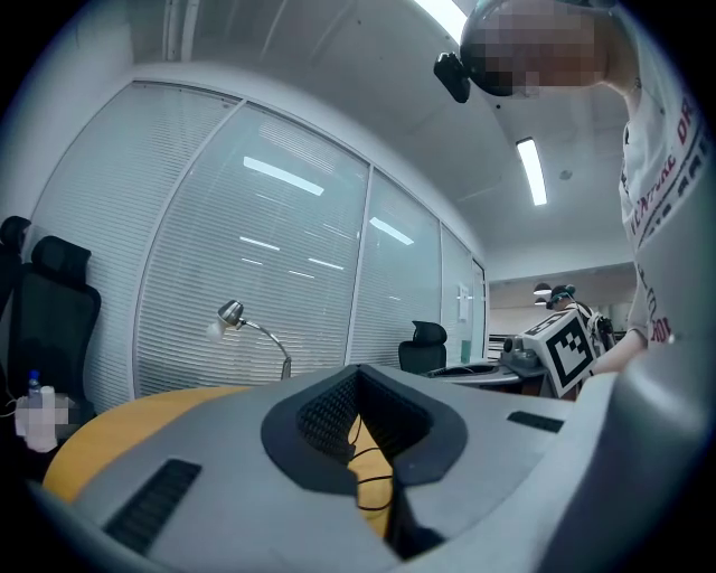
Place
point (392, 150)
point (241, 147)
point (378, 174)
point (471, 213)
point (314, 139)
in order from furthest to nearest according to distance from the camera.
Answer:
point (471, 213), point (392, 150), point (378, 174), point (314, 139), point (241, 147)

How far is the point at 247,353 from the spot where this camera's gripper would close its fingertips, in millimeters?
803

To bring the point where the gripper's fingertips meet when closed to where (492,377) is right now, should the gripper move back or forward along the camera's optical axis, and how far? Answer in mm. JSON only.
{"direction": "forward", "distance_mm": 22}

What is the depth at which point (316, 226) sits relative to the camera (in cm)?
94.4

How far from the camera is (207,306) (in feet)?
1.94

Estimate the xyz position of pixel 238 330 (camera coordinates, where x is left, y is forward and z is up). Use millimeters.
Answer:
(534, 659, -214)

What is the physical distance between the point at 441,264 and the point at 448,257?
24.2 cm

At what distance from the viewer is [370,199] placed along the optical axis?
1.22 metres

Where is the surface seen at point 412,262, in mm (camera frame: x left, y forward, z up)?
(-485, 1429, 185)

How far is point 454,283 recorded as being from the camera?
1.95 metres

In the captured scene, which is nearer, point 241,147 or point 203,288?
point 203,288

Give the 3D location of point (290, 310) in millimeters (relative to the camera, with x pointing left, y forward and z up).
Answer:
(335, 811, -137)

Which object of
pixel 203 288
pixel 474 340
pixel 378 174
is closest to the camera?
pixel 203 288

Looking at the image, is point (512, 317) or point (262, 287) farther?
point (512, 317)

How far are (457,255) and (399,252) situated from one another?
1289 millimetres

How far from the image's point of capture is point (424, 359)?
1.03 m

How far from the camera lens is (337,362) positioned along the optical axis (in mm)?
927

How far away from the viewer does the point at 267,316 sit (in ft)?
2.45

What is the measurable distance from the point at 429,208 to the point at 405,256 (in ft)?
2.77

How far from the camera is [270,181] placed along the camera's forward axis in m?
0.80

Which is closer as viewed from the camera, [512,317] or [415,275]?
[415,275]

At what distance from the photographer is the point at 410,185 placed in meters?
1.63

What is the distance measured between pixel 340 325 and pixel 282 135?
129.2 cm

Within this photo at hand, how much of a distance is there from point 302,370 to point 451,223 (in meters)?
2.51

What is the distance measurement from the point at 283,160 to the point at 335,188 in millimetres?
378

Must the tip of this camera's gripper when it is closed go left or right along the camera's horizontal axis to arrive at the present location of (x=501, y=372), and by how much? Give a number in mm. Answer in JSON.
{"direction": "right", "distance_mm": 154}

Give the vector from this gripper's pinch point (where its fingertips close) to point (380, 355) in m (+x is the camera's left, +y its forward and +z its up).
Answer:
(-0.158, 0.996, -0.444)
